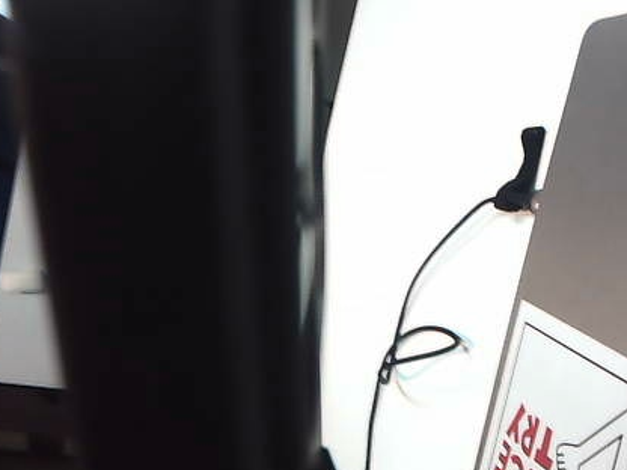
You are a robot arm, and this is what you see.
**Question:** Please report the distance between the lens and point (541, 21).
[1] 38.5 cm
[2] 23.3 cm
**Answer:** 1

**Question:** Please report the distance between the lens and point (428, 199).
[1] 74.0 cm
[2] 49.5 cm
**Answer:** 2

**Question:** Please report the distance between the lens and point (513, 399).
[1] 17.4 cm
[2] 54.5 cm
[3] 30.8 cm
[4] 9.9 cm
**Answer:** 3

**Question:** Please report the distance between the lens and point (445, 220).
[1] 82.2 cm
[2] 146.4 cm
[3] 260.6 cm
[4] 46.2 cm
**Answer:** 4

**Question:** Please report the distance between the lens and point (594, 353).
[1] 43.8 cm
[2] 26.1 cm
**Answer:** 2

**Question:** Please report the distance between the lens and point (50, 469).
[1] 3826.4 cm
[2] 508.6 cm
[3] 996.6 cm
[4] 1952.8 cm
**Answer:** 2

